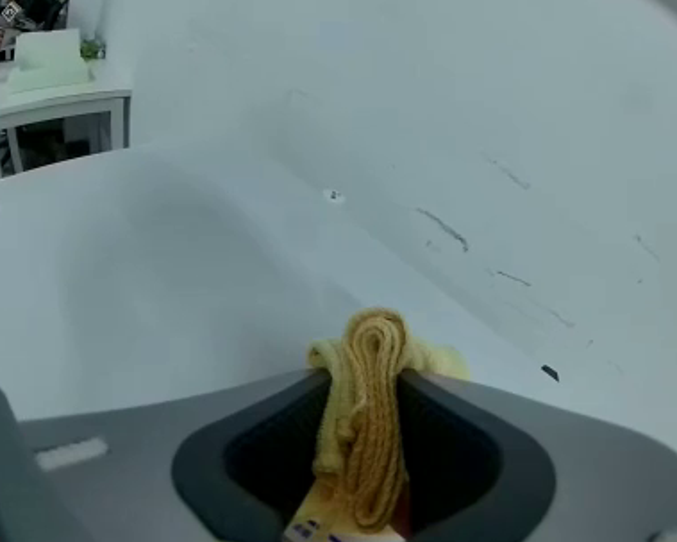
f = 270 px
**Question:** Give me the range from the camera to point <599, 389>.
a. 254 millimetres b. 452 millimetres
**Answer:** a. 254 millimetres

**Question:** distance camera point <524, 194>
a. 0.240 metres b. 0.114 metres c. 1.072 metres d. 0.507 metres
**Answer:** a. 0.240 metres

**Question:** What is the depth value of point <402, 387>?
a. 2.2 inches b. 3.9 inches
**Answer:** b. 3.9 inches

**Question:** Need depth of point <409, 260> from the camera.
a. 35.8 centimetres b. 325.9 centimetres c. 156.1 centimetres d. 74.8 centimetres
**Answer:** a. 35.8 centimetres

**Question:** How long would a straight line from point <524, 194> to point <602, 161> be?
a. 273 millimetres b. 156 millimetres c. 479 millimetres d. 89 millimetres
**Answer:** d. 89 millimetres

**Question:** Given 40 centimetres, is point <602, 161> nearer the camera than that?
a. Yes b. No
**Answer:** a. Yes

